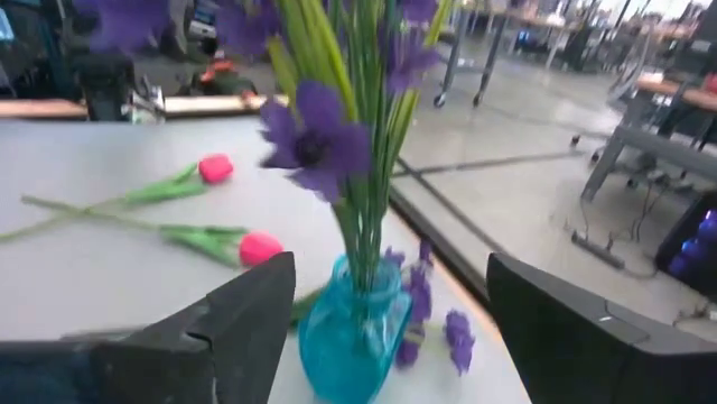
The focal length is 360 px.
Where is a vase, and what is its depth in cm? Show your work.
Pixel: (350, 326)
Opposite edges: (310, 312), (398, 345)
Size in pixels = sqrt((398 - 310)^2 + (345 - 312)^2) = 94 px
Real size ≈ 6.3 cm
Depth = focal length * real size / size in pixels = 360 * 6.3 / 94 = 24.1 cm
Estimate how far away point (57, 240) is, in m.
0.388
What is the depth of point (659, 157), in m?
2.203
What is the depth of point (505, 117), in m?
3.914
